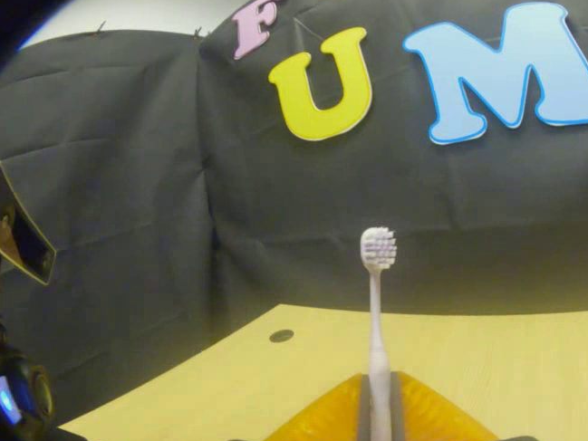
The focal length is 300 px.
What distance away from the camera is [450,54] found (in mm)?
424

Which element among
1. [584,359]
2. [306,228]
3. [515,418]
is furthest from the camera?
[306,228]

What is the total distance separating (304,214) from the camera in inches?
30.59

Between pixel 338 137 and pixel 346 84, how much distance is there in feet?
0.50

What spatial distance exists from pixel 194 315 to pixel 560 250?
1108 millimetres

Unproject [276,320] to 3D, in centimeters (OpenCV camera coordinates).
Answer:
(-5.0, 26.2, 65.7)

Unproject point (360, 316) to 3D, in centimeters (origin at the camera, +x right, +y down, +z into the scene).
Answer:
(13.4, 23.2, 57.9)

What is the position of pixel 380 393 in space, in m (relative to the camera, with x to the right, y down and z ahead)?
(0.035, 0.090, 0.109)

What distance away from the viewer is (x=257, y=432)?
269mm

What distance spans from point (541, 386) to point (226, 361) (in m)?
0.51

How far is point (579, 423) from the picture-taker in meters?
0.11

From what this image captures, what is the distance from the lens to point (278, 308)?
74.1 cm

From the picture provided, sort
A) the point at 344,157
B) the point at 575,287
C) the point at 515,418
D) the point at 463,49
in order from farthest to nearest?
the point at 344,157
the point at 463,49
the point at 575,287
the point at 515,418

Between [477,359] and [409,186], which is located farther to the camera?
[409,186]

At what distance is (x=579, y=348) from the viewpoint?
0.705ft

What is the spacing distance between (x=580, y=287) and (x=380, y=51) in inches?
27.09

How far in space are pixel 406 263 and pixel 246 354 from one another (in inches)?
15.22

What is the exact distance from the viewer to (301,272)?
815 millimetres

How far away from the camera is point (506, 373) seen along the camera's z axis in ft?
0.82

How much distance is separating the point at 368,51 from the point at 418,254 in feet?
1.79

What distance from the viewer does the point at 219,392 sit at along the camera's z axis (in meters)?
0.37

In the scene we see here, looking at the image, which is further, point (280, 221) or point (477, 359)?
point (280, 221)
